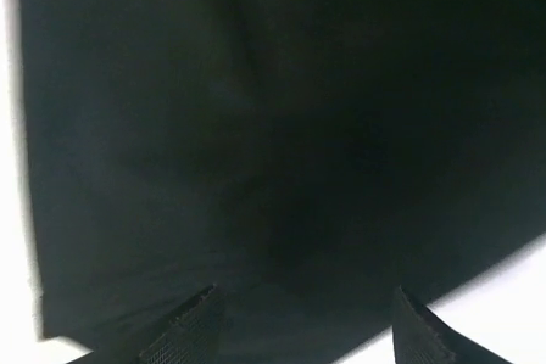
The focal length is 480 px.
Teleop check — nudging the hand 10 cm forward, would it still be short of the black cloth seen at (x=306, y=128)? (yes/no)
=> no
